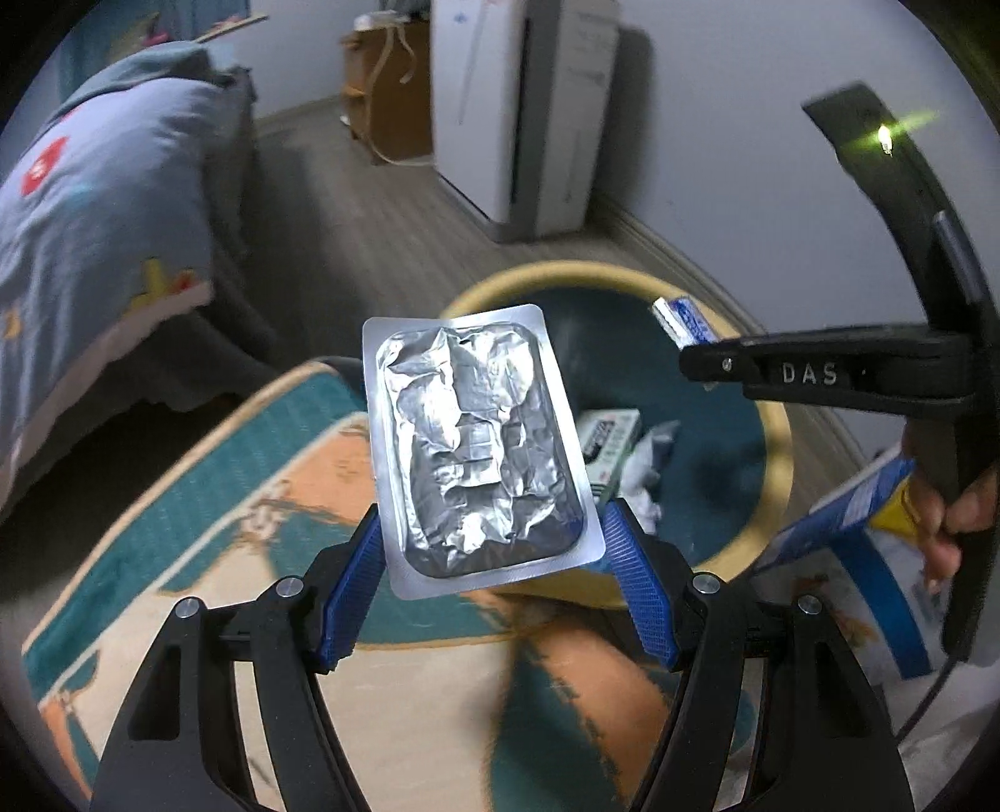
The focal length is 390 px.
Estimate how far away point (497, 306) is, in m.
0.277
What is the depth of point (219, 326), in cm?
35.8
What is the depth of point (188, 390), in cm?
34.2
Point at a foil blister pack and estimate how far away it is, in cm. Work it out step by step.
Position in the image: (475, 450)
Edge pixels: (373, 462), (576, 434)
Size in pixels = √((576 − 373)² + (462 − 434)²) = 205 px
Actual size ≈ 6.3 cm
Depth = focal length × actual size ÷ size in pixels = 390 × 6.3 ÷ 205 = 12.0 cm
